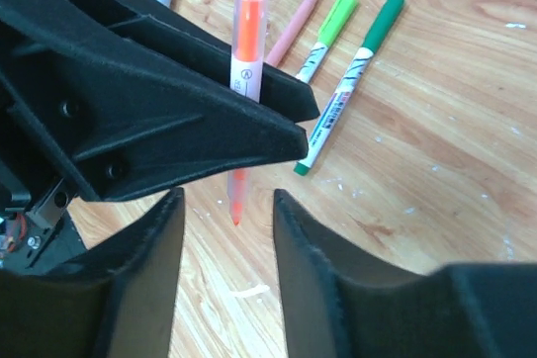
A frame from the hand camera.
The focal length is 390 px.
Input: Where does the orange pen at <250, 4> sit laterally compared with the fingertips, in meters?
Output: right: 0.012 m
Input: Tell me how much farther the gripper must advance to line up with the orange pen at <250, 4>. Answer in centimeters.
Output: 1.7 cm
